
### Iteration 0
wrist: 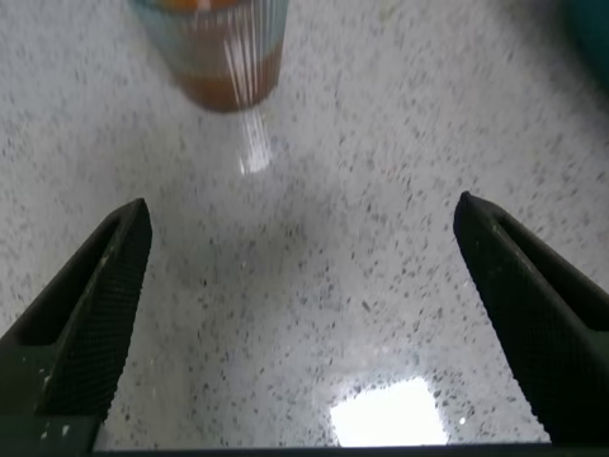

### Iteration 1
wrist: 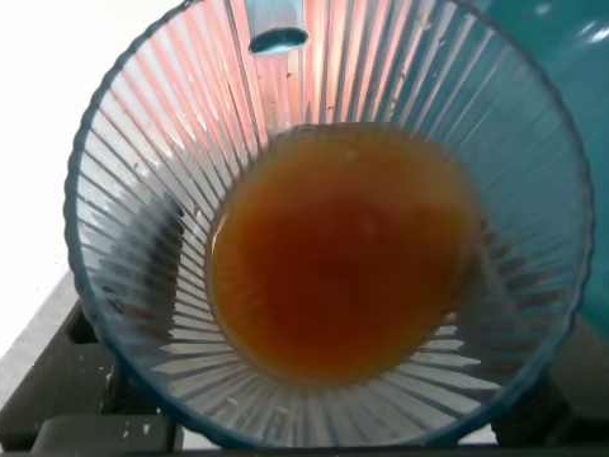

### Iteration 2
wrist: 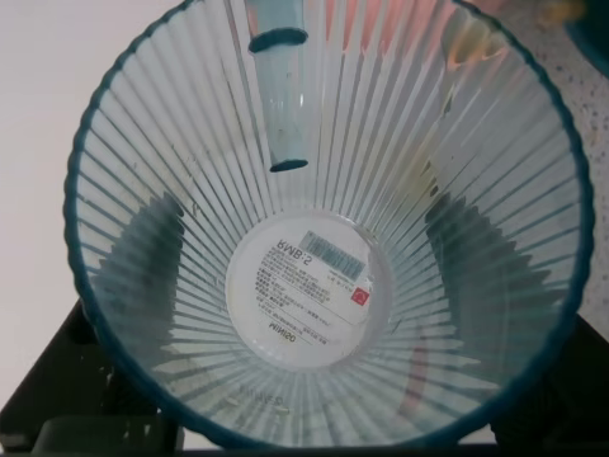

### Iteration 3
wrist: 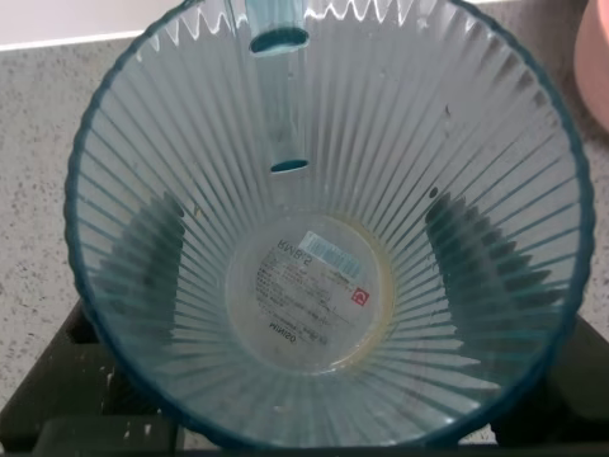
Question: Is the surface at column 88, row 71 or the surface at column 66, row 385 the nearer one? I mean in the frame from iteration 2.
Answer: I'd say the surface at column 66, row 385.

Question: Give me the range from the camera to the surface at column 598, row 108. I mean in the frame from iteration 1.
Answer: I'd estimate 9.8 in.

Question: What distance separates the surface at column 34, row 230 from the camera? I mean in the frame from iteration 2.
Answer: About 11.1 in from the camera.

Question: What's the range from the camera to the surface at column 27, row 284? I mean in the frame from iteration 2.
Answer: I'd say 11.0 in.

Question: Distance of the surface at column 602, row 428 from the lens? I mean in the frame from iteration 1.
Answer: Maybe 2.7 in.

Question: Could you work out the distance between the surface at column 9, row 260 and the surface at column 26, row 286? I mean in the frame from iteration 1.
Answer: 1.9 in or so.

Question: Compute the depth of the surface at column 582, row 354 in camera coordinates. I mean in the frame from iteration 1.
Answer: 3.0 in from the camera.

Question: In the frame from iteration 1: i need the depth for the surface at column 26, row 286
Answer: Maybe 16.8 in.

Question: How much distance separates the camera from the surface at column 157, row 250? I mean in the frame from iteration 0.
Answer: 9.9 in.

